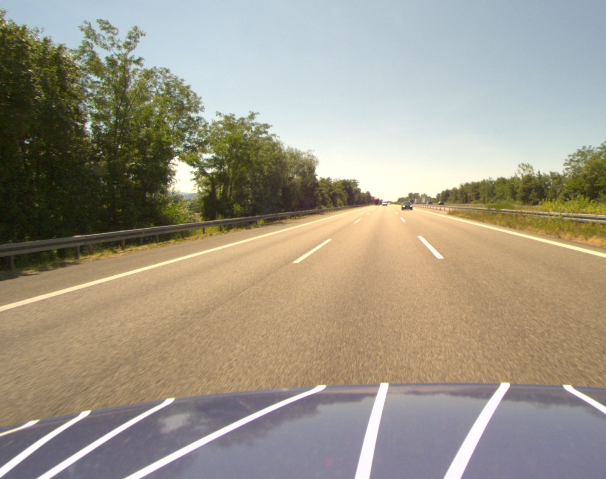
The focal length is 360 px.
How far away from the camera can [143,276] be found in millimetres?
10173

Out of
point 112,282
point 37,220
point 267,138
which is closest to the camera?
point 112,282

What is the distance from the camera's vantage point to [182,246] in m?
17.3

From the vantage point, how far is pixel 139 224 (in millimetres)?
20454

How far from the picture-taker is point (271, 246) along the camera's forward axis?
582 inches

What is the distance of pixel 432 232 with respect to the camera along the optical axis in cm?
1695

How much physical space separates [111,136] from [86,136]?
481 cm

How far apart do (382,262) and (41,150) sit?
15.2 m

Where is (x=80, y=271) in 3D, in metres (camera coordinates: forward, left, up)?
(11.93, 5.96, -0.80)

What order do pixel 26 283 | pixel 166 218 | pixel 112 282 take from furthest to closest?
1. pixel 166 218
2. pixel 26 283
3. pixel 112 282

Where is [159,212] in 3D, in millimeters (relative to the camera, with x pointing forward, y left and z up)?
(21997, 7479, 1608)

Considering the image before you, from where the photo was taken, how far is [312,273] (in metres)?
8.87

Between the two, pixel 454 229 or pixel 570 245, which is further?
pixel 454 229

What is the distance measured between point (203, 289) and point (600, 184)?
174 ft

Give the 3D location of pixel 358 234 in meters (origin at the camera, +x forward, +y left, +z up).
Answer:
(17.96, -2.95, 0.25)

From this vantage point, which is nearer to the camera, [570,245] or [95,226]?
[570,245]

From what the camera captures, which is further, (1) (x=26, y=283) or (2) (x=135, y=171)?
(2) (x=135, y=171)

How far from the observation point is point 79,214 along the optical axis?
60.5 ft

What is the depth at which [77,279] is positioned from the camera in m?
10.6

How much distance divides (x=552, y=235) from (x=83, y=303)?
566 inches

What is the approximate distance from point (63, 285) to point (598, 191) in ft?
185

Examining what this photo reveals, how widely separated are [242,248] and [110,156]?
936 centimetres

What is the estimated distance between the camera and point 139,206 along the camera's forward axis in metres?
21.1
